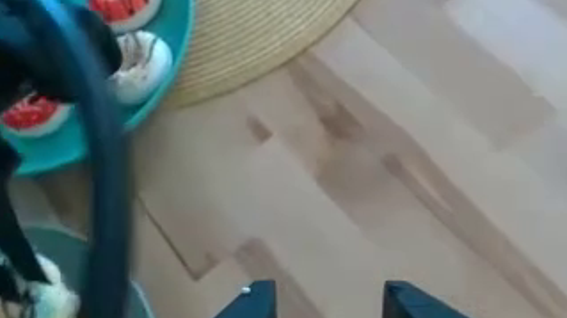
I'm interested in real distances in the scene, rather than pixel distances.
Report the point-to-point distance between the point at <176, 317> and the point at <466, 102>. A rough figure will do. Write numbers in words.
Eight inches.
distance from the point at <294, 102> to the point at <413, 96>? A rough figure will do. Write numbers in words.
Three inches.
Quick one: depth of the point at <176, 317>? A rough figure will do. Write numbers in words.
Twelve inches.
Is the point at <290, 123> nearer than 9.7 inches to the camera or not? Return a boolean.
False
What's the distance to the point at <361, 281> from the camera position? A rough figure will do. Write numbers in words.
Twelve inches.
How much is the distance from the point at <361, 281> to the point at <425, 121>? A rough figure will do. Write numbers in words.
Four inches.
